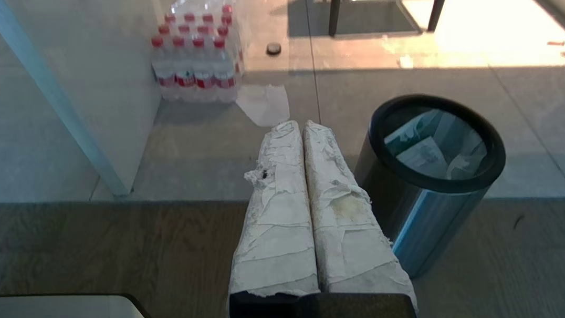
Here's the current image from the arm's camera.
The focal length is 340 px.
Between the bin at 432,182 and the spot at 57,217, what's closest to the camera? Closer: the bin at 432,182
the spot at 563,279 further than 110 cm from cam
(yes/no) no
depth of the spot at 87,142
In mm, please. Roughly 723 mm.
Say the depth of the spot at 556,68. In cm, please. I'd estimate 123.9 cm.
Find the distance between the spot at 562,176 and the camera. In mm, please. It's 940 mm away.
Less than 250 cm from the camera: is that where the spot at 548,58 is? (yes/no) yes
